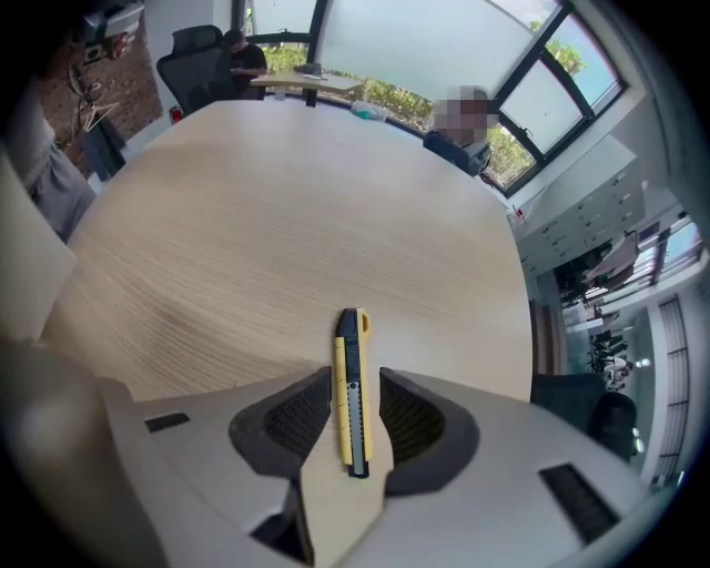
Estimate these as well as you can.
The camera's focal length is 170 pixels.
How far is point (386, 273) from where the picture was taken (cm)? 16.5cm
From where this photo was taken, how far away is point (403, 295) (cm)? 16.1cm
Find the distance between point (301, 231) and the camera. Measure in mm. 154mm
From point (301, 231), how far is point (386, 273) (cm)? 9.3cm
